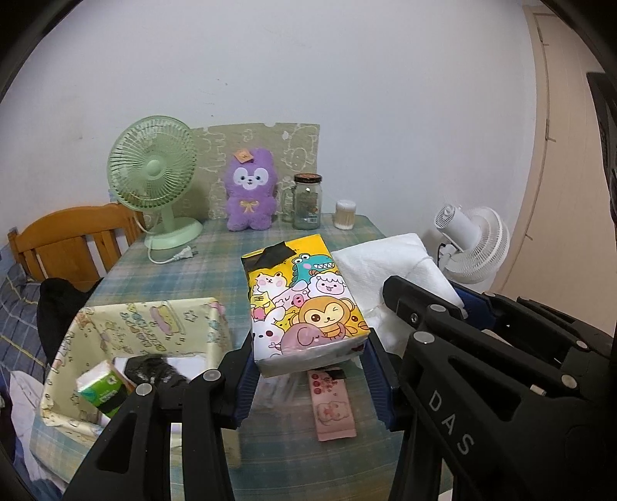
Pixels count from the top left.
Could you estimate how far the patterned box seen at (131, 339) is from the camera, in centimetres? approximately 22cm
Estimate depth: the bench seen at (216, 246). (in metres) approximately 0.53m
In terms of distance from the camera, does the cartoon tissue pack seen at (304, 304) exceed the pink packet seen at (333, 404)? no
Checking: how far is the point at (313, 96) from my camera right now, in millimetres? approximately 534mm
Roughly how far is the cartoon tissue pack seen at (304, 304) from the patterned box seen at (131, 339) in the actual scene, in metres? approximately 0.25m
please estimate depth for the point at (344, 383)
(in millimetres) approximately 253mm
